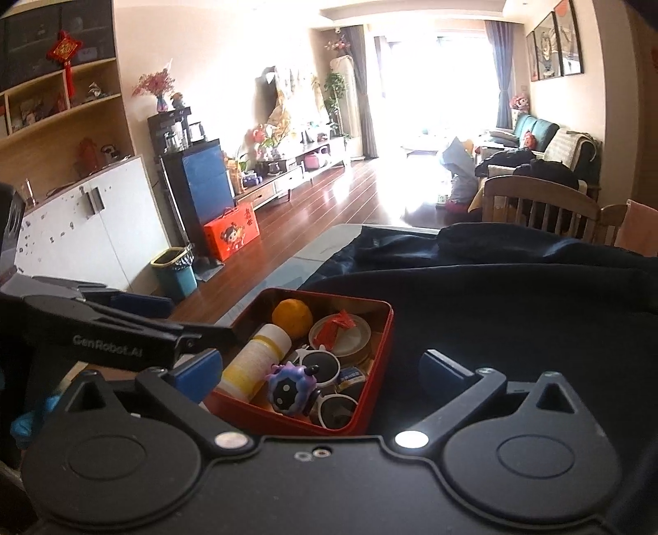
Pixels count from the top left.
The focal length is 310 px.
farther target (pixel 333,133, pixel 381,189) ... Pixel 333,133
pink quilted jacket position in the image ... Can't see any pink quilted jacket
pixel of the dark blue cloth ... 514,296
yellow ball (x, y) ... 292,315
